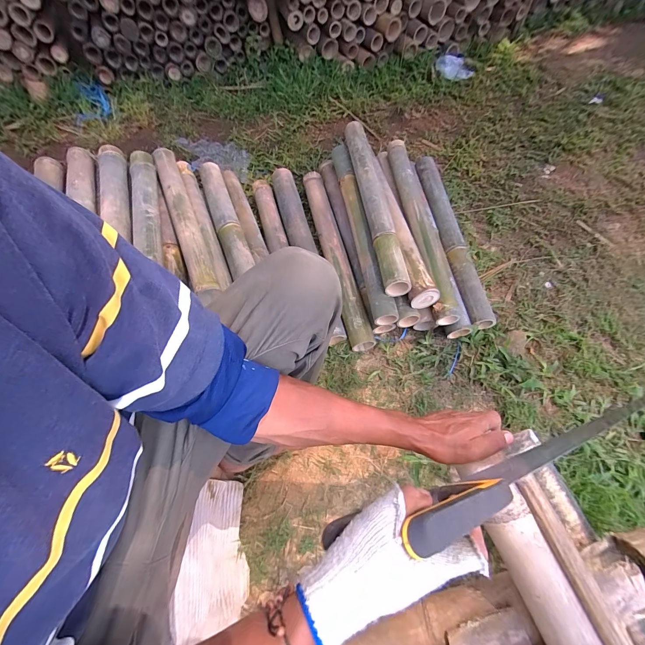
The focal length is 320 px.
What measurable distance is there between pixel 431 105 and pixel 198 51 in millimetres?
1052

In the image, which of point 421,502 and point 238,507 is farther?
point 238,507

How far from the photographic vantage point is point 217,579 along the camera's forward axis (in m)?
0.547

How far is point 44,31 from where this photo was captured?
121.9 centimetres

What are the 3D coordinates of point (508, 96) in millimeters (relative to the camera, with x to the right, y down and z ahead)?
(801, -970, 1365)

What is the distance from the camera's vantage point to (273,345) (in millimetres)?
374

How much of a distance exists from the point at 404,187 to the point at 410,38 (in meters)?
1.109

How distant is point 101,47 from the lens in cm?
127.5

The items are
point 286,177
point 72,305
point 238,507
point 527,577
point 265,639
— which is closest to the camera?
point 72,305

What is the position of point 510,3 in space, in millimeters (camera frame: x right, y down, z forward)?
(883, -1500, 1491)

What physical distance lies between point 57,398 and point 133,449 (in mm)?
110

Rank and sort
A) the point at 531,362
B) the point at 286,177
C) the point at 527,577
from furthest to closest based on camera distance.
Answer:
the point at 286,177
the point at 531,362
the point at 527,577

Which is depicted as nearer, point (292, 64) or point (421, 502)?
point (421, 502)

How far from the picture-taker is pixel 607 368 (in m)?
0.760

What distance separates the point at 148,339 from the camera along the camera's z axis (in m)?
0.224

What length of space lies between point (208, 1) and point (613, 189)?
5.595ft

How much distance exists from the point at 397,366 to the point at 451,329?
0.157m

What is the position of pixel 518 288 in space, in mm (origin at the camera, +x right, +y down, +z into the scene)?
(543, -95, 878)

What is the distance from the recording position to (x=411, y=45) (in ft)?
4.852

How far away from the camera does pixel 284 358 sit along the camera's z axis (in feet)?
1.296

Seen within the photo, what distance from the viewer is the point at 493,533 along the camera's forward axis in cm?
40.8

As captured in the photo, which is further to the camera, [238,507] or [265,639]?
[238,507]

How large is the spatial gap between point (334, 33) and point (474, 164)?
911 mm
